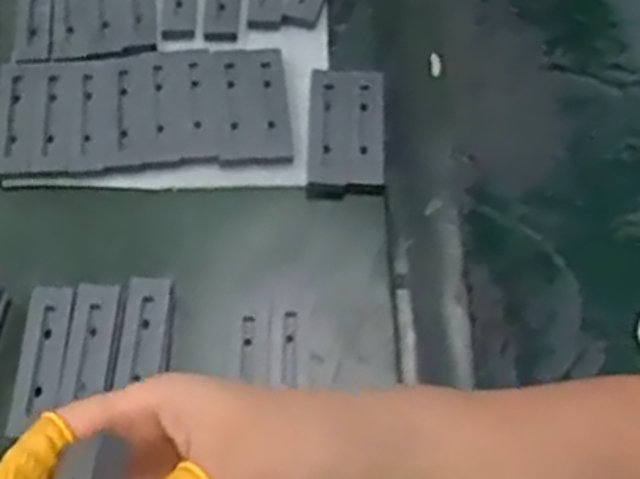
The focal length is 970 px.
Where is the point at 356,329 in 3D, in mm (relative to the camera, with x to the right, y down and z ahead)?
(24, 63, 708)

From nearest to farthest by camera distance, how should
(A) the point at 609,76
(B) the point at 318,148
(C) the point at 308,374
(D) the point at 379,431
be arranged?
(D) the point at 379,431 < (C) the point at 308,374 < (B) the point at 318,148 < (A) the point at 609,76

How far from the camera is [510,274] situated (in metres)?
1.570

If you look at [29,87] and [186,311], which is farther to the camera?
[29,87]

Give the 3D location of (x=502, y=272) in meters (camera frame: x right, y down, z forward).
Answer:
(0.281, 0.049, 1.570)

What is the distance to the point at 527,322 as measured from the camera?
1.559 m

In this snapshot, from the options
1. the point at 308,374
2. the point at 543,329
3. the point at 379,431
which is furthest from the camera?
the point at 543,329

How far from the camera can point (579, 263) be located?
5.250 feet

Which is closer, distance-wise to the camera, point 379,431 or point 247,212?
point 379,431

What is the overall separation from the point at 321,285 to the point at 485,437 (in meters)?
0.336

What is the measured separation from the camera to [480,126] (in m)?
1.644

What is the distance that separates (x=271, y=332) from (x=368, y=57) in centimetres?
26.4

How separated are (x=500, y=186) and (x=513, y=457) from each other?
4.149 ft

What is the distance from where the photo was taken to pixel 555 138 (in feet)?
5.479

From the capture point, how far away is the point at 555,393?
1.432 ft

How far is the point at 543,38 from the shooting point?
1.743 m

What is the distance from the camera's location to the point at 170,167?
75.2cm

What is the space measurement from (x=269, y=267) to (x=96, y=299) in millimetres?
130

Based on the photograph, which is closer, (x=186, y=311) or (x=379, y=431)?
(x=379, y=431)

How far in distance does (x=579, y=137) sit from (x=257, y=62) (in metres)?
1.004

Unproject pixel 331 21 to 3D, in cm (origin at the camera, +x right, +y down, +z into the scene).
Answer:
(0.9, -18.8, 83.3)

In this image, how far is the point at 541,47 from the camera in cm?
172.9

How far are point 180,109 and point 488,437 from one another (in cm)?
45.8
